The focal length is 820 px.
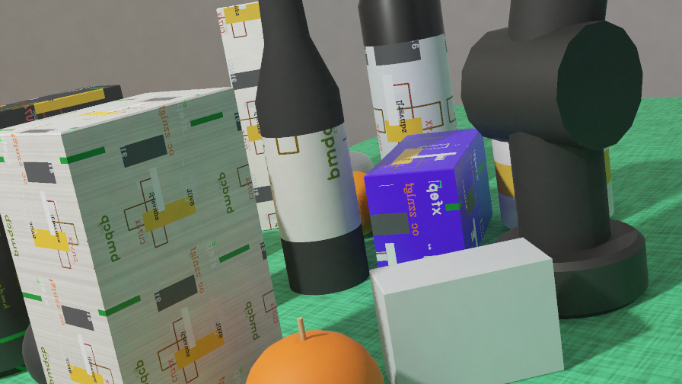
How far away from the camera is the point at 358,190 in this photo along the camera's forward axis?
670 mm

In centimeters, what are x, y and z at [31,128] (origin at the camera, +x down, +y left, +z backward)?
(-2.7, 13.4, -35.3)

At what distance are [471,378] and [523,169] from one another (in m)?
0.135

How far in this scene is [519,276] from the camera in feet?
1.317

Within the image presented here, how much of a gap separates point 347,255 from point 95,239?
26.6 centimetres

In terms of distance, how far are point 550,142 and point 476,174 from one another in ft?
0.556

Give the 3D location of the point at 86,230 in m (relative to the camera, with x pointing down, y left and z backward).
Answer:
(0.016, 0.103, -0.330)

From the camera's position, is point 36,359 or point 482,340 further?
point 36,359

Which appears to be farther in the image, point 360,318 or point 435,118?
point 435,118

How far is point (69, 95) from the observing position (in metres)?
0.696

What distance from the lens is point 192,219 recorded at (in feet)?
1.217

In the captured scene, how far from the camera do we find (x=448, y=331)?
1.319 feet

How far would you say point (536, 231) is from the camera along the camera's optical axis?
19.13 inches

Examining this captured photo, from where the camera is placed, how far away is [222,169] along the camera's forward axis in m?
0.383

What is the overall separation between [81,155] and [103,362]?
0.091 meters

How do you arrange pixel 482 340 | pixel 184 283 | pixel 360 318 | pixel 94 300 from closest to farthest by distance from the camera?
pixel 94 300, pixel 184 283, pixel 482 340, pixel 360 318

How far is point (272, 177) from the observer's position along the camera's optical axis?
572 mm
